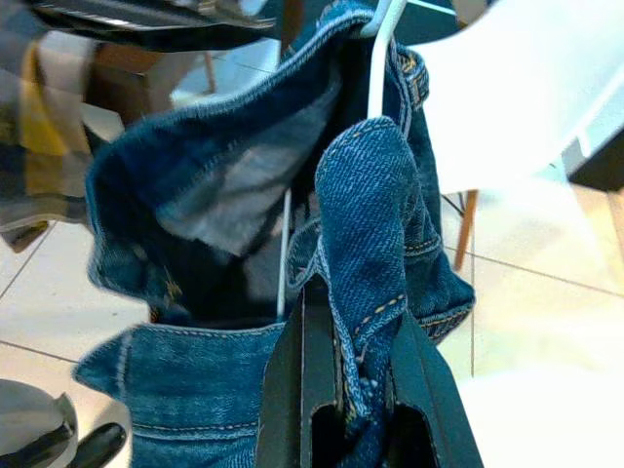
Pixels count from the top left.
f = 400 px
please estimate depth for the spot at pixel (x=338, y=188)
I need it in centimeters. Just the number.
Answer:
7.6
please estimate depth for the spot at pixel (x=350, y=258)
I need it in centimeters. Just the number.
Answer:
7.5
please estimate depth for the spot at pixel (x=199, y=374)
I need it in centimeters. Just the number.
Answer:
12.0
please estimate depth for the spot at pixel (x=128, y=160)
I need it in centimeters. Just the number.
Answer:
14.6
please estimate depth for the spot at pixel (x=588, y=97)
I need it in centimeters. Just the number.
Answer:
68.5
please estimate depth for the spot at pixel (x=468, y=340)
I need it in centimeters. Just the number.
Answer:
101.1
